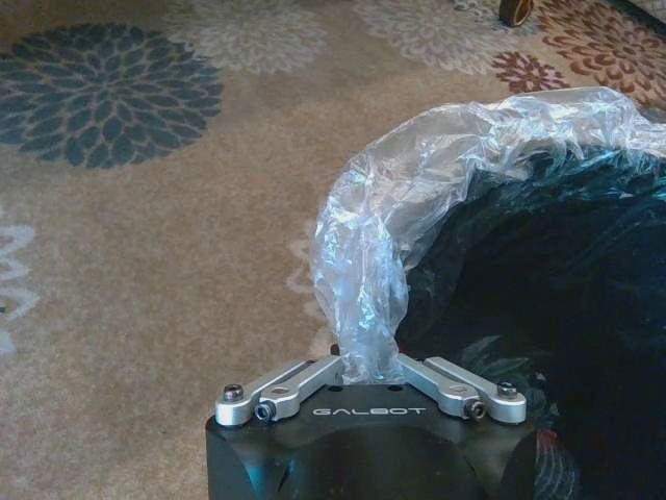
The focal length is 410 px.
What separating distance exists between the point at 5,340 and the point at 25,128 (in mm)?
343

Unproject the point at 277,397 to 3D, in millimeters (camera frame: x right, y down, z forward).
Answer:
(-18, 43, 124)

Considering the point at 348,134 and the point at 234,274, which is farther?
the point at 348,134

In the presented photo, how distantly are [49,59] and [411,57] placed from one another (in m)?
0.721

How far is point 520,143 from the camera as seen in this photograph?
176mm

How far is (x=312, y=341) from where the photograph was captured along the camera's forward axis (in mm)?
528

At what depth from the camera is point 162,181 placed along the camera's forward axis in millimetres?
614

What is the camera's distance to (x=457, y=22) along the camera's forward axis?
1.081 metres

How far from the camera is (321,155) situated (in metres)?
0.710

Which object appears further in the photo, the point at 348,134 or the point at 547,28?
the point at 547,28

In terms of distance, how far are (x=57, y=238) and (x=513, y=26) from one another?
1214mm

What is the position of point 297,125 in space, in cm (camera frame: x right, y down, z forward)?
(-6.9, -23.5, 74.0)

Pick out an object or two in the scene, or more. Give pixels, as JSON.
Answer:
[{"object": "folded-over plastic liner", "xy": [416, 208]}]

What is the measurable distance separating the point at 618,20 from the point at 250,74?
126.6 centimetres

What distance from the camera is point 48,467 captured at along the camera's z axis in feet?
1.321

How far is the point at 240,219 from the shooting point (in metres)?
0.607

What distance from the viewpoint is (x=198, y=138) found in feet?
2.212

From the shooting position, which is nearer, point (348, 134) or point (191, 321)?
point (191, 321)
